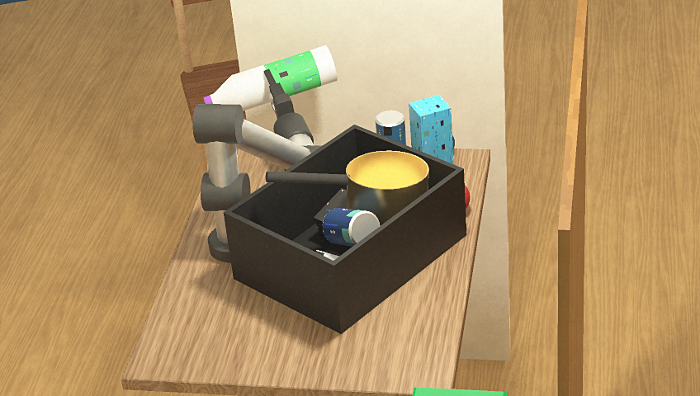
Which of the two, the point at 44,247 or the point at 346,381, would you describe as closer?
the point at 346,381

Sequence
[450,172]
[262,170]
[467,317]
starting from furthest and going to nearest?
[467,317], [262,170], [450,172]

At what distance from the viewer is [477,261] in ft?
13.199

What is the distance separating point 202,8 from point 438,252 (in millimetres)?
3134

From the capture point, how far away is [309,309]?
3021 millimetres

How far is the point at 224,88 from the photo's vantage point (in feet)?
11.598

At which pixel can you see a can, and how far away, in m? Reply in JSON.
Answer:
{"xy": [348, 225], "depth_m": 3.005}

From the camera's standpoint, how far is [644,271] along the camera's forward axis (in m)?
4.481

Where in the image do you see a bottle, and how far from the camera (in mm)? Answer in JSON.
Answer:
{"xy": [283, 73], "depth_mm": 3535}

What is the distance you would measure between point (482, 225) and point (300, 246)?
1.098 m

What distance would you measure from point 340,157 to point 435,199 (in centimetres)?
29.2

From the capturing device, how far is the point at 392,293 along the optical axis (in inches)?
121.13

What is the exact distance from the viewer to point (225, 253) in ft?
10.459

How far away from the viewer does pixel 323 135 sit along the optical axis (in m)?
3.871

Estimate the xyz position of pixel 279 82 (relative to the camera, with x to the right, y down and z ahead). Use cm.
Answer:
(-16.4, -26.9, 353.3)

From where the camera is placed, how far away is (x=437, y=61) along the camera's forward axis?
369.1cm

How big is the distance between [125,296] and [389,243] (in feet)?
5.745

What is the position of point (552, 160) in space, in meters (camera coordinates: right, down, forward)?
(0.665, -0.123, 4.996)

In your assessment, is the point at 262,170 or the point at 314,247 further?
the point at 262,170
